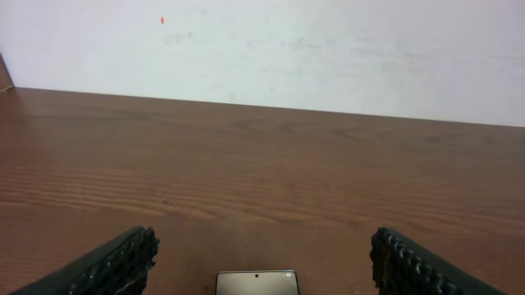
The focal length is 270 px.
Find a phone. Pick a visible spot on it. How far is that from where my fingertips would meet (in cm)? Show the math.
Where the fingertips would meet: at (262, 242), depth ≈ 9.5 cm
Phone: at (265, 282), depth ≈ 24.1 cm
Forward = object depth - fingertip depth = 24.1 - 9.5 = 14.6 cm
Right of the fingertips ≈ 0.1 cm
Down from the fingertips ≈ 8.9 cm
Straight-line distance = sqrt(forward^2 + right^2 + down^2) = sqrt(14.6^2 + 0.1^2 + 8.9^2) = 17.1 cm
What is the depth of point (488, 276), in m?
0.279
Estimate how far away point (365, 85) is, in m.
0.592
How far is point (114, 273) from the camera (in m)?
0.076
